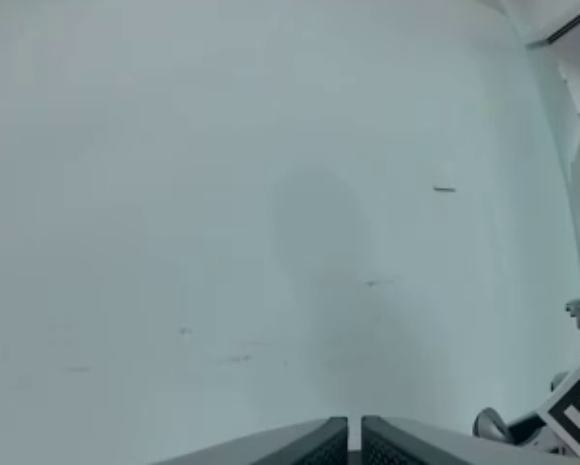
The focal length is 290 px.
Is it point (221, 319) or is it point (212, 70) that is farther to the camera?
point (212, 70)

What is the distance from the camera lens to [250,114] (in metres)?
0.782

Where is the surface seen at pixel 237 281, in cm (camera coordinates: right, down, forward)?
(-12.8, 11.5, 69.6)

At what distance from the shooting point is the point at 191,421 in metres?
0.610

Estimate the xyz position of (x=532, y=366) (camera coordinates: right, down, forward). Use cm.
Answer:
(86.6, 46.8, 73.8)

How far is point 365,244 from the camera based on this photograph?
751mm

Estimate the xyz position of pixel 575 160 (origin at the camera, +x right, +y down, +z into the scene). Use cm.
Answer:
(122.3, -38.2, 90.5)

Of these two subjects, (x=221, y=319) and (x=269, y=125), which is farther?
(x=269, y=125)

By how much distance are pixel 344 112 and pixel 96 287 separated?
0.791 meters

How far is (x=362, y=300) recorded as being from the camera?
0.718 meters

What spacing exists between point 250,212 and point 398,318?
478 millimetres

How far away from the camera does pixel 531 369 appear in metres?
0.735

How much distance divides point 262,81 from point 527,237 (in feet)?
3.358

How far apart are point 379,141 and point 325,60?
306 mm

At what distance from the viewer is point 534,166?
2.965 feet

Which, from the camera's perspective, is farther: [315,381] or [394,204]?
[394,204]

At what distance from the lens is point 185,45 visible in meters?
0.799

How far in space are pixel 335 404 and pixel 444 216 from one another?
633 millimetres

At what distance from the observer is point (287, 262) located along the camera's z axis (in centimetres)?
71.8

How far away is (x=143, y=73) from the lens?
766mm

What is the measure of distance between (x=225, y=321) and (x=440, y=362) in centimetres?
60.9
